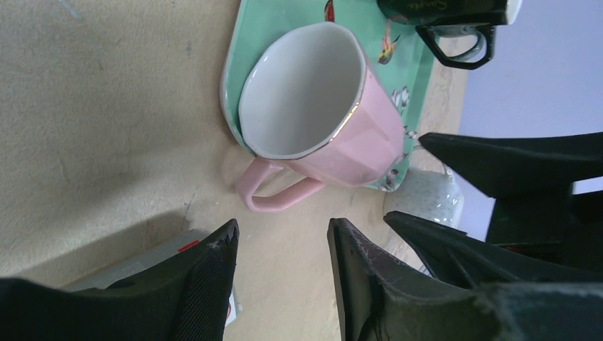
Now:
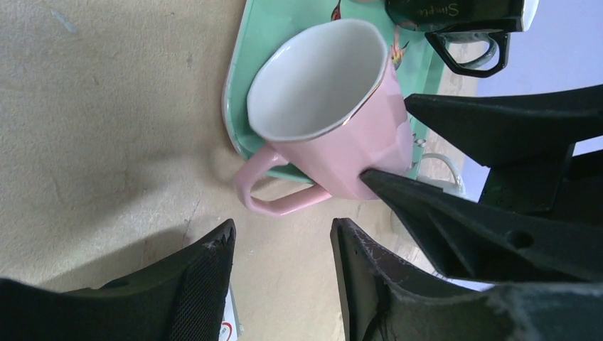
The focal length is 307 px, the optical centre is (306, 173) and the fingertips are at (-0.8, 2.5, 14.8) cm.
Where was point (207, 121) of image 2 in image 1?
[206, 107]
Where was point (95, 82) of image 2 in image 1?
[100, 67]
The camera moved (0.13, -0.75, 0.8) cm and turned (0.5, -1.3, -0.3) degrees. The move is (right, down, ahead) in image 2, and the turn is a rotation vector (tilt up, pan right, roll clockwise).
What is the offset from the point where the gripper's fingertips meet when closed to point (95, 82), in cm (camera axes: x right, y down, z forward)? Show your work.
Match in image 1: (100, 67)
Lens distortion: small
Corrected for the turn = (100, 67) rotated by (-0.5, 1.3, 0.3) degrees = (111, 70)
Disparity in x = 111 - 95 = 16 px
Pixels from centre = 111 - 306 = -195 px
Depth = (focal length * move right - pixels from centre * move ahead) / disparity = (307 * 0.13 - (-195) * 0.8) / 16 = (39.91 - (-156)) / 16 = 195.91 / 16 = 12.2 cm
Right of the camera = (x - centre x) * depth / focal length = (95 - 306) * 12.2 / 307 = -8.4 cm
Down from the camera = (y - centre y) * depth / focal length = (82 - 173) * 12.2 / 307 = -3.6 cm
From the fingertips = (right, down, depth) - fingertips = (-8.4, -3.6, 12.2) - (-0.8, 2.5, 14.8) = (-7.6, -6.1, -2.6) cm
Between the fingers? no
